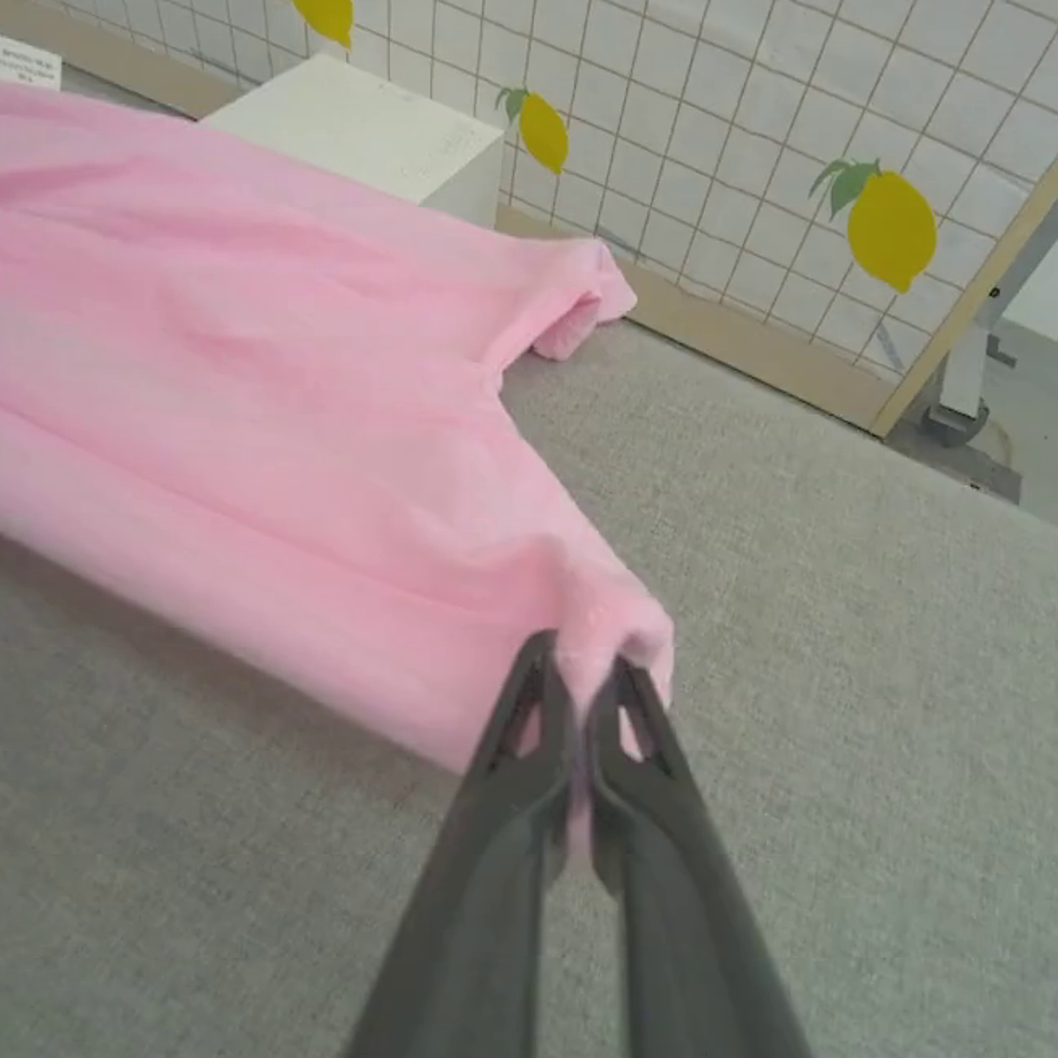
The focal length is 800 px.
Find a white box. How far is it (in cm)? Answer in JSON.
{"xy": [359, 128], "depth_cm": 74.9}
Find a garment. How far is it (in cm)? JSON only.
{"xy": [126, 358], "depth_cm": 21.0}
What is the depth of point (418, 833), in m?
0.186
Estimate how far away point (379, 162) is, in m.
0.721
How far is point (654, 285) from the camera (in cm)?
82.5
